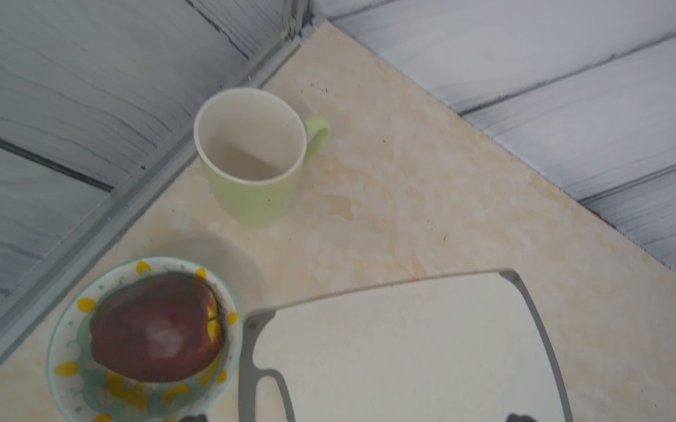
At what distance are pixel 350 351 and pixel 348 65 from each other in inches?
13.84

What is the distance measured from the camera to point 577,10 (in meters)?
0.350

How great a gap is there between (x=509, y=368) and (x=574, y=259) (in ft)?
0.628

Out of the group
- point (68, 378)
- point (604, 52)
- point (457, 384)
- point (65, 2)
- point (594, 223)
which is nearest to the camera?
point (68, 378)

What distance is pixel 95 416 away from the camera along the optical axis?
0.192m

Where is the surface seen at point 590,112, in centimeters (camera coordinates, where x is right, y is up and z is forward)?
(32.2, 11.6, 40.8)

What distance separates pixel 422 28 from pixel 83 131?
0.397 m

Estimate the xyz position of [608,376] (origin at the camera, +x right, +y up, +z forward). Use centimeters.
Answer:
(32.7, -18.7, 36.1)

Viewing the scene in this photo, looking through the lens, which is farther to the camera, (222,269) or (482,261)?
(482,261)

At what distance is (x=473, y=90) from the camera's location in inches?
17.74

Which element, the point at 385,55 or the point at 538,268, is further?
the point at 385,55

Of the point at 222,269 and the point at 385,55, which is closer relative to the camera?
the point at 222,269

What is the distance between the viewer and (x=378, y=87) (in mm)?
453

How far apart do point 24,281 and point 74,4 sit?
21.6cm

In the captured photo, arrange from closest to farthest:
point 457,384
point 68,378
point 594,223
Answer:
point 68,378 → point 457,384 → point 594,223

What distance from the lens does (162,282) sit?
8.83 inches

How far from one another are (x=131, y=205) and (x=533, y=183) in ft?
1.686

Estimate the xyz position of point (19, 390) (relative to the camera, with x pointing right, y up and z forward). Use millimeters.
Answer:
(-236, -125, 227)

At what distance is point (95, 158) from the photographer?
1.046 feet

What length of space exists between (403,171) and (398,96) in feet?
0.384

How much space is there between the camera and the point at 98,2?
0.261 m

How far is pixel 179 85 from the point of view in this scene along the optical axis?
14.33 inches

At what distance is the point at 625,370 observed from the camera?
1.219 ft
